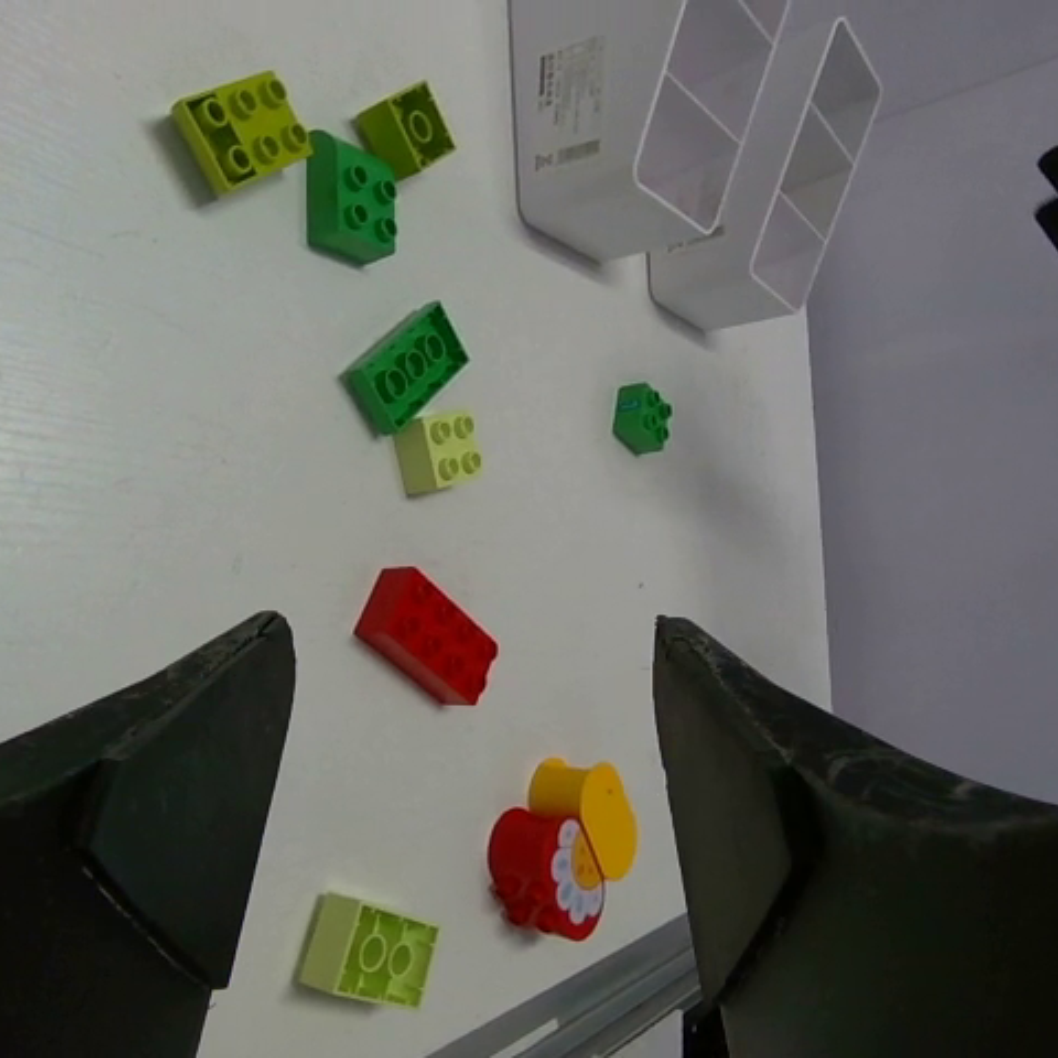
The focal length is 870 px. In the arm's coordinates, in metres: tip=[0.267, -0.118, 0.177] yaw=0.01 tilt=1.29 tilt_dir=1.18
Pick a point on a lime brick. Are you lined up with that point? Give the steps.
Lime brick: at (241, 131)
Spot straight below the gripper: (18, 662)
Offset right in the image ~ 0.043 m
Offset up in the image ~ 0.188 m
Image right, in the arm's axes = (cos(yaw), sin(yaw)) = (cos(0.01), sin(0.01)) = (1.000, 0.010)
Image up, in the arm's axes = (-sin(yaw), cos(yaw)) = (-0.010, 1.000)
Move = offset right * image right + offset up * image up = 0.043 * (1.000, 0.010) + 0.188 * (-0.010, 1.000) = (0.041, 0.188) m
Goal = tip + move = (0.267, -0.118) + (0.041, 0.188) = (0.308, 0.070) m
Distance to move = sqrt(0.041**2 + 0.188**2) = 0.192 m
Lined up (within 0.02 m)? 0.192 >= 0.02, so no
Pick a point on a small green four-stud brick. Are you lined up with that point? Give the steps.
Small green four-stud brick: at (642, 413)
Spot straight below the gripper: (18, 662)
Offset right in the image ~ 0.333 m
Offset up in the image ~ 0.165 m
Image right, in the arm's axes = (cos(yaw), sin(yaw)) = (cos(0.01), sin(0.01)) = (1.000, 0.010)
Image up, in the arm's axes = (-sin(yaw), cos(yaw)) = (-0.010, 1.000)
Move = offset right * image right + offset up * image up = 0.333 * (1.000, 0.010) + 0.165 * (-0.010, 1.000) = (0.331, 0.168) m
Goal = tip + move = (0.267, -0.118) + (0.331, 0.168) = (0.598, 0.050) m
Distance to move = sqrt(0.331**2 + 0.168**2) = 0.371 m
Lined up (within 0.02 m)? 0.371 >= 0.02, so no
